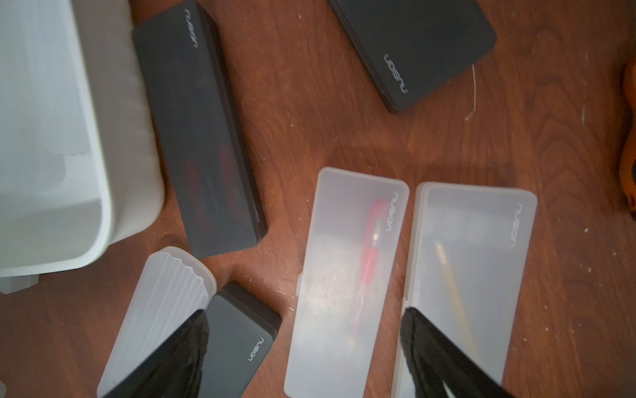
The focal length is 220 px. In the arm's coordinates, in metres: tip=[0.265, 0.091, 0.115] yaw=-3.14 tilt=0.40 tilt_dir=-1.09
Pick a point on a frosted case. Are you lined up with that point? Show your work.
Frosted case: at (358, 202)
Going straight down, the gripper lands at: (329, 247)
Gap right in the picture: about 0.023 m
Gap up in the picture: about 0.036 m
Picture right, in the arm's axes = (cos(yaw), sin(yaw)) = (cos(-3.14), sin(-3.14)) = (-1.000, -0.002)
Picture up, in the arm's axes = (-sin(yaw), cos(yaw)) = (0.002, -1.000)
Move = gap right * picture right + gap up * picture up = 0.023 * (-1.000, -0.002) + 0.036 * (0.002, -1.000) = (-0.023, -0.036) m
Goal = tip + move = (0.265, 0.091) + (-0.023, -0.036) = (0.242, 0.055) m
Distance to move = sqrt((-0.023)^2 + (-0.036)^2) = 0.043 m
Lined up (within 0.02 m)? 0.043 >= 0.02, so no
